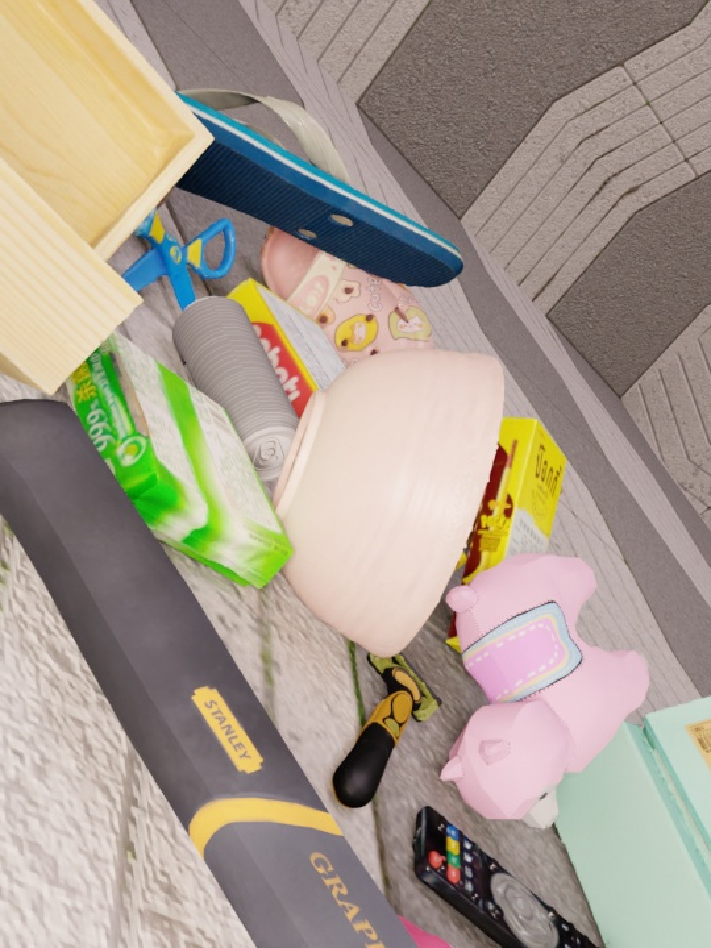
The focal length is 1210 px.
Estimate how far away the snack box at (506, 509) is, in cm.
73.9
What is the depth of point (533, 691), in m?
0.59
